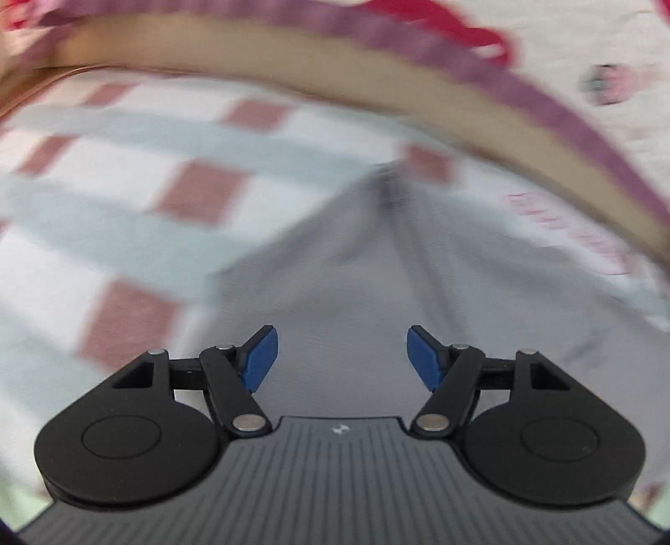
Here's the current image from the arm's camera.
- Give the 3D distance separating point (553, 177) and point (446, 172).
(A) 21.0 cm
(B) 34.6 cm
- A
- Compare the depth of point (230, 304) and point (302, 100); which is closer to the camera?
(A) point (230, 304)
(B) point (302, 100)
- A
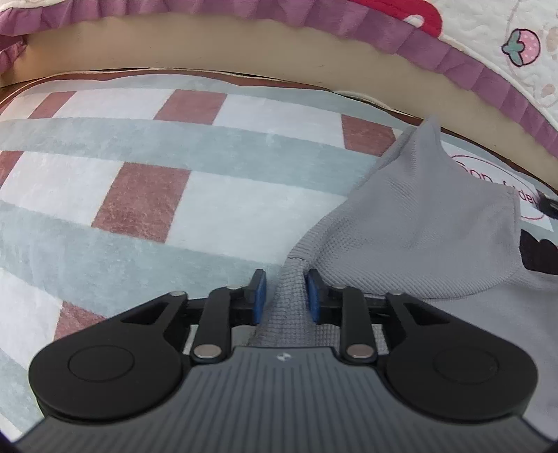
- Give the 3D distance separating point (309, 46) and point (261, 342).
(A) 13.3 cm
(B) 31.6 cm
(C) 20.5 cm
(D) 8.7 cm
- B
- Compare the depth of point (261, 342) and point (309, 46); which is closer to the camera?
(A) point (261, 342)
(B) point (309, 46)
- A
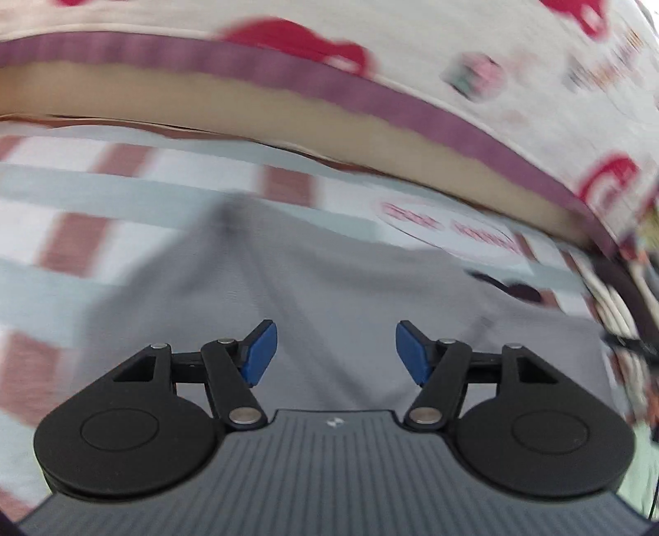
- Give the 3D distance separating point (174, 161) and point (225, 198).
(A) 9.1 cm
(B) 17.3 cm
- A
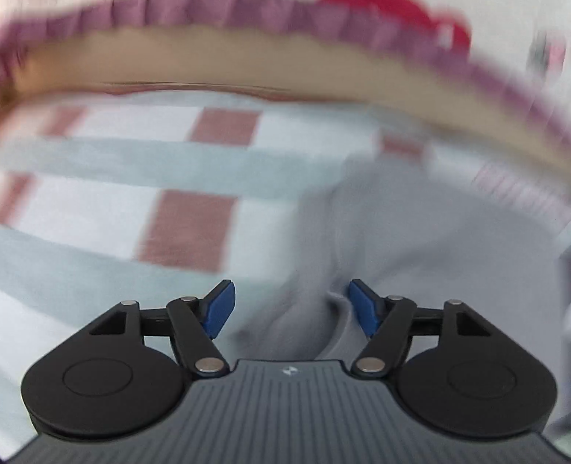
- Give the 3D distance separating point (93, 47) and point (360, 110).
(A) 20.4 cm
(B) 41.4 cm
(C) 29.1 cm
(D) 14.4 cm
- B
